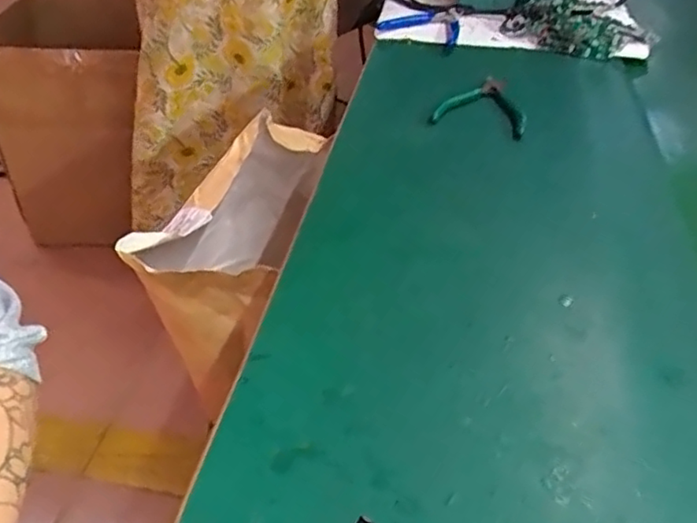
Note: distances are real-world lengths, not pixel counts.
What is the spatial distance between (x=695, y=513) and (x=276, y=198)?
2.084 feet

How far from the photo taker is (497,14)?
80.1 cm

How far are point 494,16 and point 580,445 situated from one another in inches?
24.29

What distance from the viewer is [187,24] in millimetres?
902

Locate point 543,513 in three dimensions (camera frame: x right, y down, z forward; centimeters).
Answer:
(9.7, 12.6, 31.4)

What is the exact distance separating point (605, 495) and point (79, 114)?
4.364ft

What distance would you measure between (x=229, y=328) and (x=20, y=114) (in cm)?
103.2

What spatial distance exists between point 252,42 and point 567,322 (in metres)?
0.704

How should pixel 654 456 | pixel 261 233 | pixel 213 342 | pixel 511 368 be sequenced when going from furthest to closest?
pixel 261 233 → pixel 213 342 → pixel 511 368 → pixel 654 456

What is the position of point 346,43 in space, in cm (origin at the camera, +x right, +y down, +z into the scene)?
(-0.3, -42.6, 122.7)

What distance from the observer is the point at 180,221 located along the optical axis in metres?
0.714

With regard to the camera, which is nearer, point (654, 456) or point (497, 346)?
point (654, 456)

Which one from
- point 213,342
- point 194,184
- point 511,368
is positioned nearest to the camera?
point 511,368

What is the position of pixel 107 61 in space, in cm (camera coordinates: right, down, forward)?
(-50.0, -41.5, 131.1)

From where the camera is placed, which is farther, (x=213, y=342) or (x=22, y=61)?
(x=22, y=61)

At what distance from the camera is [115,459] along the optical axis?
1.109m

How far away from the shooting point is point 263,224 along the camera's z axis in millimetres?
861

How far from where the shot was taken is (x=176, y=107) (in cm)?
95.1

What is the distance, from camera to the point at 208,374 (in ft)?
2.173

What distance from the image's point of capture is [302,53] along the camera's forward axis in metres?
1.005

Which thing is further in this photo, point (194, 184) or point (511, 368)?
point (194, 184)

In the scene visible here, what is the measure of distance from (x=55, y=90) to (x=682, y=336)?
1335mm

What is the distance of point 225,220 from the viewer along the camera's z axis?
815mm
